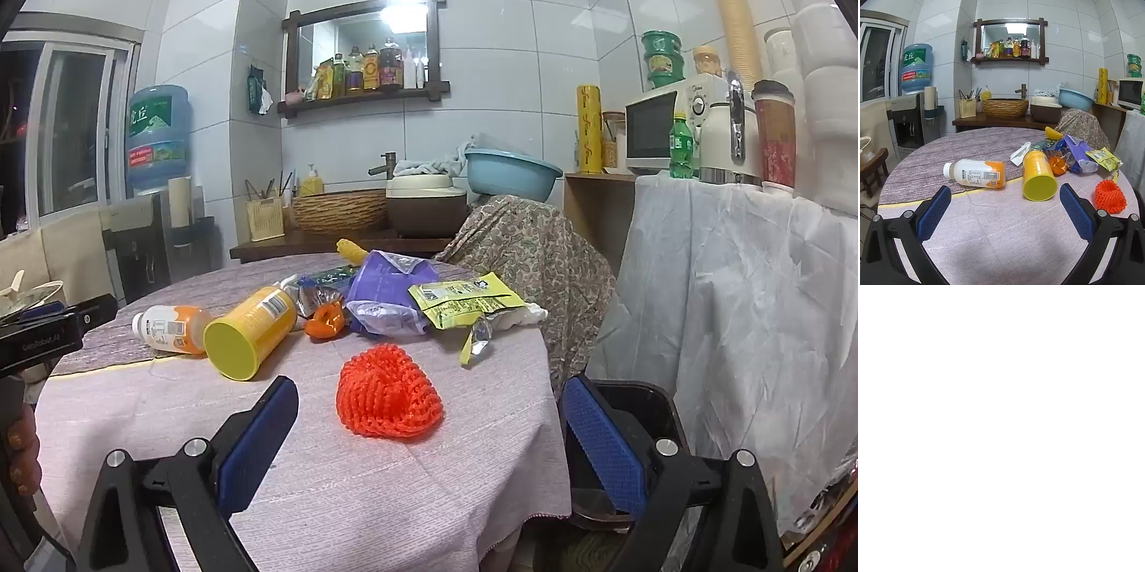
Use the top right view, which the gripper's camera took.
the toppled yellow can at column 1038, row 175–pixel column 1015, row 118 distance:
831 mm
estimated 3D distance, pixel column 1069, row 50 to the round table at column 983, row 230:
1630 mm
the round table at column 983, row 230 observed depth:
186 mm
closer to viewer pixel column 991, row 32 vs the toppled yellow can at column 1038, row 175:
the toppled yellow can at column 1038, row 175
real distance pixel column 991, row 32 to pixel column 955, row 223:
1648 mm
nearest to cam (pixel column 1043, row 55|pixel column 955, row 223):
pixel column 955, row 223
